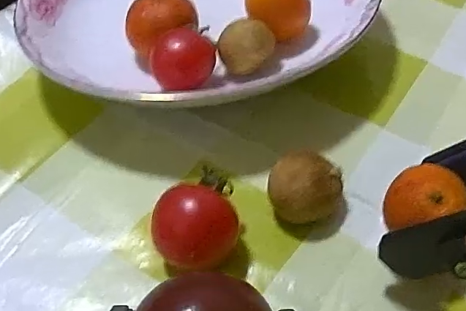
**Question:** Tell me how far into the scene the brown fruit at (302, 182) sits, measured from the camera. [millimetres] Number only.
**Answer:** 193

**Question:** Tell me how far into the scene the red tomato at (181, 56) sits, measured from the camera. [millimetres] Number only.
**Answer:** 228

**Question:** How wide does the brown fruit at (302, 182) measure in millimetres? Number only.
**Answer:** 27

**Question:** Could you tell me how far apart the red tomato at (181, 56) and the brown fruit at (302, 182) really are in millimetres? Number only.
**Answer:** 79

